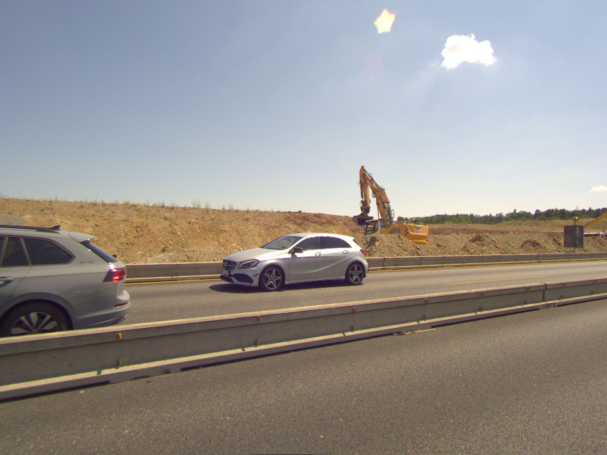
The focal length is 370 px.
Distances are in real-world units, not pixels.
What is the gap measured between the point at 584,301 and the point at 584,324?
9.23 ft

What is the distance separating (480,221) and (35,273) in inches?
2998

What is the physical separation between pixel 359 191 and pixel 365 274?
25.4 metres

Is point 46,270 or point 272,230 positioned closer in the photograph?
point 46,270

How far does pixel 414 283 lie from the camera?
1071 centimetres

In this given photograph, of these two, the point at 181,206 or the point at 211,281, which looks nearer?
the point at 211,281

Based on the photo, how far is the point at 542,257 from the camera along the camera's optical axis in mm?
22254

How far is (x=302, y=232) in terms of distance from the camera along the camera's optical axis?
148ft

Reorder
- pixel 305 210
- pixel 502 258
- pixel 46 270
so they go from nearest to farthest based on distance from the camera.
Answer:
pixel 46 270
pixel 502 258
pixel 305 210

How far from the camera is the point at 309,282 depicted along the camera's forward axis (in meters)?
10.5

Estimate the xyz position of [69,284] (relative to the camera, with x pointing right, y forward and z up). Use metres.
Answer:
(-2.70, 4.19, -0.63)

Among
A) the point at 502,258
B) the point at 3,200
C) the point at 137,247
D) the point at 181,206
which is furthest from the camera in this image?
the point at 181,206

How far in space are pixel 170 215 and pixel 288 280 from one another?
32.4 m

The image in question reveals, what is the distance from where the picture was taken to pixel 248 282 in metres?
10.1

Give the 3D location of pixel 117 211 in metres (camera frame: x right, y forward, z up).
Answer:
(-18.54, 36.45, 1.51)

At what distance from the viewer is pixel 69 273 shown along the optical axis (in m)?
4.19

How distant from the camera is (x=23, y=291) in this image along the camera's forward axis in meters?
3.94

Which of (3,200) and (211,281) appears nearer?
(211,281)

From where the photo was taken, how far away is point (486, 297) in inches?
278

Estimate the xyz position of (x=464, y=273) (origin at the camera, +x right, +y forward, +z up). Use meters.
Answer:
(5.82, 13.79, -1.60)

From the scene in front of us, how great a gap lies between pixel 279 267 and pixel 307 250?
930mm

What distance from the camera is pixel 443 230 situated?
62005 millimetres

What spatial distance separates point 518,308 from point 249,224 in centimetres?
3664
